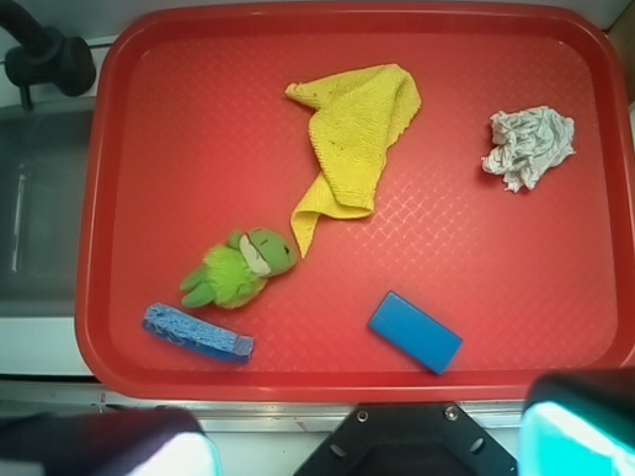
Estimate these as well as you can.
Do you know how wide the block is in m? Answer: 0.031
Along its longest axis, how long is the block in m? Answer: 0.064
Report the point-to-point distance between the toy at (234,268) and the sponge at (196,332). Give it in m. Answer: 0.051
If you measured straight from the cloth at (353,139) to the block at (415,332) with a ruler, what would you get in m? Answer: 0.145
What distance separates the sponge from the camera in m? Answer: 0.274
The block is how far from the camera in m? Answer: 0.281
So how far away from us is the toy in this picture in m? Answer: 0.277
